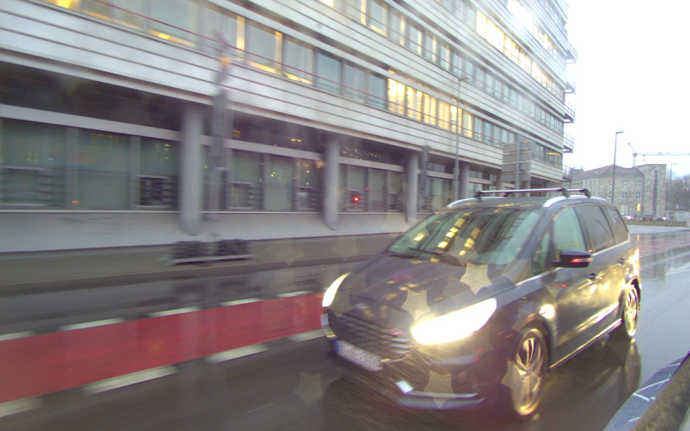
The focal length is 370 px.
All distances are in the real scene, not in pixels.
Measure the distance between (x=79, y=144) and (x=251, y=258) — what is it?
570cm

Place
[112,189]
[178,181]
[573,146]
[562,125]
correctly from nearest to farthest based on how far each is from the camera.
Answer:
[112,189]
[178,181]
[562,125]
[573,146]

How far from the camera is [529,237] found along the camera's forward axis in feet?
11.3

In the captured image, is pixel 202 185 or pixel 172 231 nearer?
pixel 172 231

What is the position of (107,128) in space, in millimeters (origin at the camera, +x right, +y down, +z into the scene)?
(-6664, -2352, 10455)

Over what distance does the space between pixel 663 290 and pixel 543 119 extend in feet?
98.8

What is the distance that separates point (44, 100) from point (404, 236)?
1056 centimetres

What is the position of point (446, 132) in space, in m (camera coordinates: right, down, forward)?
(5.68, -4.50, 20.92)

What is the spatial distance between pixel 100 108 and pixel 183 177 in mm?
2802

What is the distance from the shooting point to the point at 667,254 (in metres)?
14.5

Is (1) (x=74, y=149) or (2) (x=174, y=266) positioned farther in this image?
(1) (x=74, y=149)

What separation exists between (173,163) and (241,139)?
8.30ft

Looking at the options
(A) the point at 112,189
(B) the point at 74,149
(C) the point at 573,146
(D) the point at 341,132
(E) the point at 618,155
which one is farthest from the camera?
(C) the point at 573,146

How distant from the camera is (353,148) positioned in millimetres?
17669

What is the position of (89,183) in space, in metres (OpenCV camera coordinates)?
(-7.12, -0.87, 10.41)

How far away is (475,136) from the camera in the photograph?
24.0m

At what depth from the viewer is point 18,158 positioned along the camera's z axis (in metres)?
9.50

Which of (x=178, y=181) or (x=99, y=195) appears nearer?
(x=99, y=195)

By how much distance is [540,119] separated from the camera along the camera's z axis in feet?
108

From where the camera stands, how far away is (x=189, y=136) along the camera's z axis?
11.4 m

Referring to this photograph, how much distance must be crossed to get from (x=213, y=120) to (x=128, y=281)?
441 centimetres

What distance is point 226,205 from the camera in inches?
521

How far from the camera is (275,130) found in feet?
47.8
